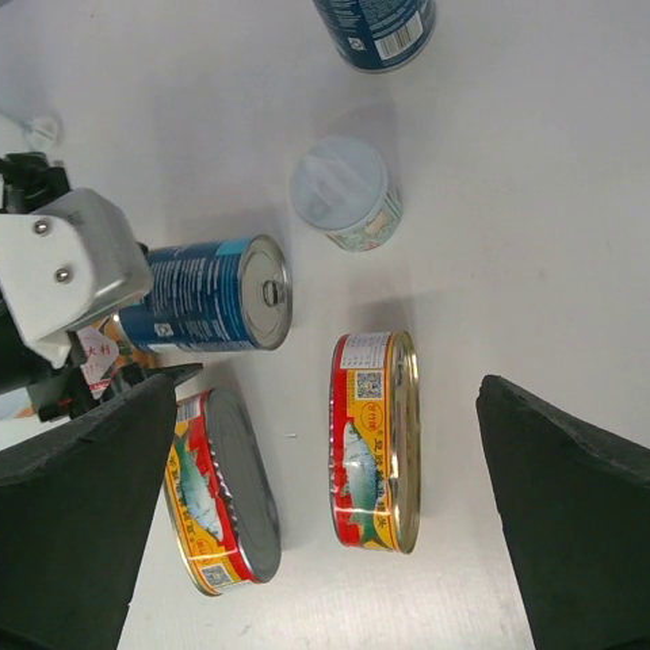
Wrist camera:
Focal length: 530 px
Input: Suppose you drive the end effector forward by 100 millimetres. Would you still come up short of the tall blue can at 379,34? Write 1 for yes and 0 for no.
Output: 1
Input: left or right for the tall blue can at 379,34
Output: Right
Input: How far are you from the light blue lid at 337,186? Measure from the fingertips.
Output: 233 millimetres
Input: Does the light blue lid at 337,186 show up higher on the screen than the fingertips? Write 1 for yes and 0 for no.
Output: 1
